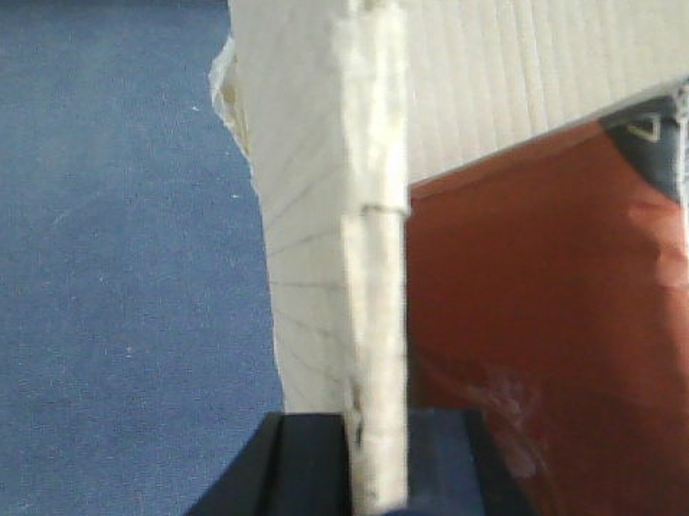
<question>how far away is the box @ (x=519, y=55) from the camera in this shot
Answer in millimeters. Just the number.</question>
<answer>282</answer>
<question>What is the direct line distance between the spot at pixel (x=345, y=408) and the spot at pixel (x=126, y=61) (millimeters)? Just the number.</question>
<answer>619</answer>
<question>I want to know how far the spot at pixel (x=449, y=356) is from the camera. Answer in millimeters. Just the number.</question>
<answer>209</answer>
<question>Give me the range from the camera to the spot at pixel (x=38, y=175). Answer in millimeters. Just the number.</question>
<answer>593</answer>
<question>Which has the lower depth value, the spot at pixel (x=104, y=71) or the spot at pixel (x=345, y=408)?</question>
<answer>spot at pixel (x=345, y=408)</answer>
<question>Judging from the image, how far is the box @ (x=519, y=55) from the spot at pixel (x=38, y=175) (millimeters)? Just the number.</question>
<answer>446</answer>
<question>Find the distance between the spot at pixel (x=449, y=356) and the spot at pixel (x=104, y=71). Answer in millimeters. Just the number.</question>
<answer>533</answer>
